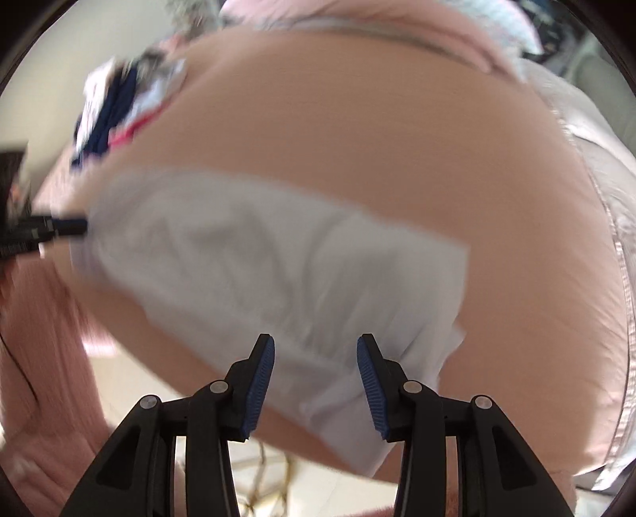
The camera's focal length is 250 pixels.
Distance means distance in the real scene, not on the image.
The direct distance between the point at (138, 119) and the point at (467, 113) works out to 430 mm.
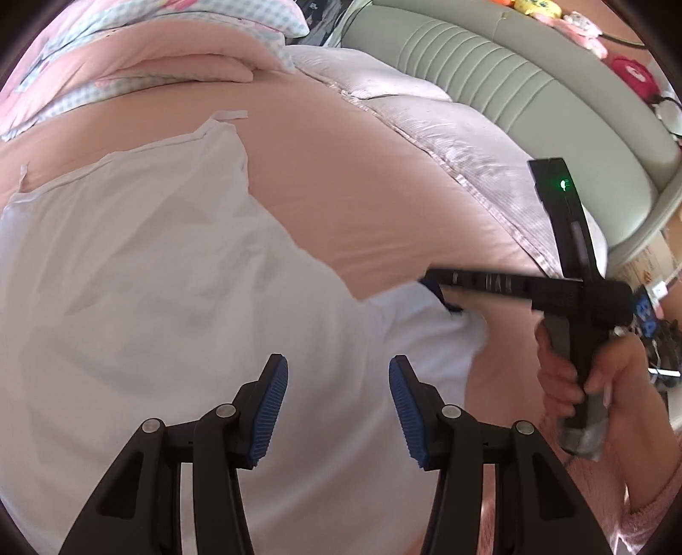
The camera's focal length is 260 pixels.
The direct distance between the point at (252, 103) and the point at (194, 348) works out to 430 mm.
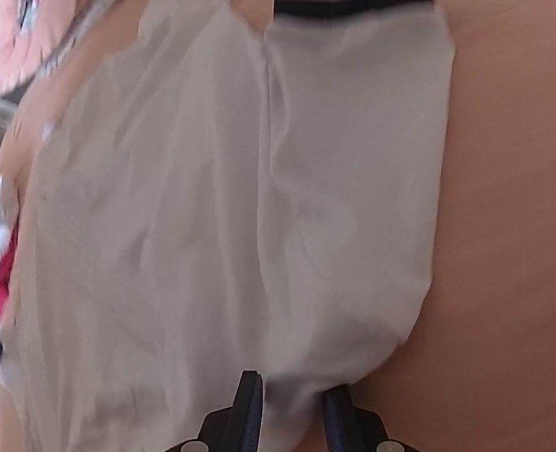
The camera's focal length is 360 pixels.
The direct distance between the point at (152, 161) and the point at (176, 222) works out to 62 mm.
